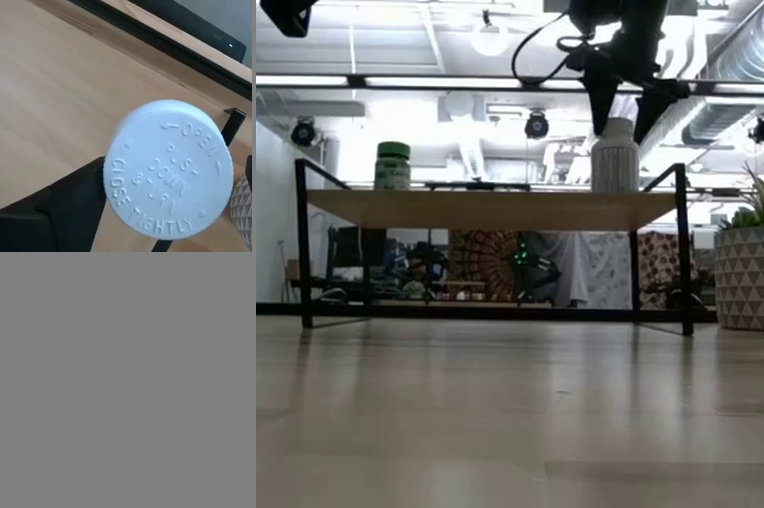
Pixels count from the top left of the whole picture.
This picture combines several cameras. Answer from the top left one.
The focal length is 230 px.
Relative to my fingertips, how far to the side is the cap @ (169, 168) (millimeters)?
left by 7 mm

